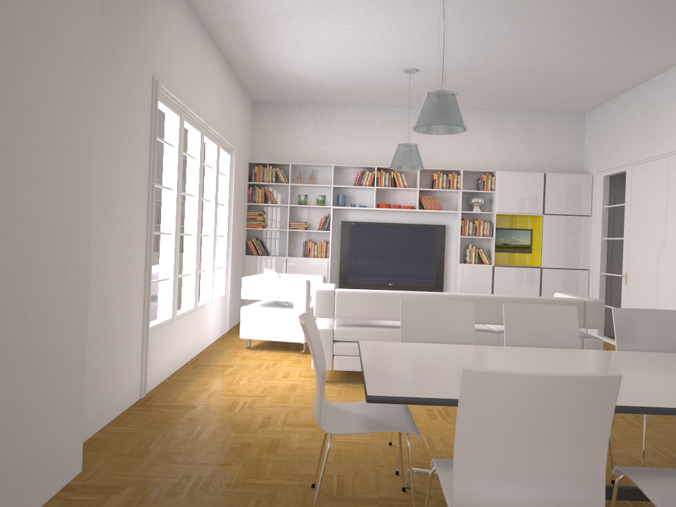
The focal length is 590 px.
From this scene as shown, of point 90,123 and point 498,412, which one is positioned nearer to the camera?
point 498,412

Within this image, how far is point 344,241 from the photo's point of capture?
930 cm

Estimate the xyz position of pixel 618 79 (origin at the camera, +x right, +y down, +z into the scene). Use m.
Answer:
(3.59, -2.07, 7.50)

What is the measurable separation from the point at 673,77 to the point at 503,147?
9.45 feet

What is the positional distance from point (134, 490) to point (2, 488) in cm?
68

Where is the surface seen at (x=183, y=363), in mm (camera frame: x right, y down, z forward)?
(-1533, 1215, 5821)

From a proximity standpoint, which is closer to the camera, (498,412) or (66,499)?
(498,412)

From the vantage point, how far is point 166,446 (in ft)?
11.7

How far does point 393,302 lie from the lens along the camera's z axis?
207 inches

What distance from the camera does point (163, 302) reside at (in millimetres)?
5233

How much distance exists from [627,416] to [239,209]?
574 cm

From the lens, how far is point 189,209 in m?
5.98

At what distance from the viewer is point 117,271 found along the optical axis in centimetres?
400

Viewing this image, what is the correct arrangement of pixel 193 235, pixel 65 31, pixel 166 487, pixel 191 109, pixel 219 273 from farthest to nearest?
pixel 219 273
pixel 193 235
pixel 191 109
pixel 166 487
pixel 65 31

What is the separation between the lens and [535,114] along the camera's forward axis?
9.45 metres

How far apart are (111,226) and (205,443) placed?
153 centimetres

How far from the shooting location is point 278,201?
9.40 m

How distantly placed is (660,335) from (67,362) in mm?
3509

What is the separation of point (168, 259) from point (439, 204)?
4.98 meters

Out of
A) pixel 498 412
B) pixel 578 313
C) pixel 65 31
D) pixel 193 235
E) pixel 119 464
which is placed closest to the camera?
pixel 498 412

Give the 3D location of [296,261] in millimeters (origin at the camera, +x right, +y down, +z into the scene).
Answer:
(-651, 319, 9096)

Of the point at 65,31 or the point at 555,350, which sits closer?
the point at 65,31

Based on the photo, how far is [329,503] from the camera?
9.43ft
